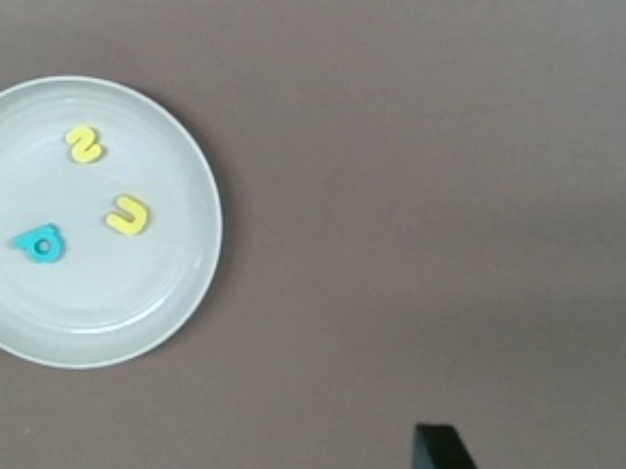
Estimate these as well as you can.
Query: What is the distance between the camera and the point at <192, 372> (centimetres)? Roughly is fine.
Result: I'd estimate 59 centimetres.
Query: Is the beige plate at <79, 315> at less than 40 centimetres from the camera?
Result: No.
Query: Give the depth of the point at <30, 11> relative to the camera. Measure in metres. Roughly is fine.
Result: Somewhere near 0.52 metres.
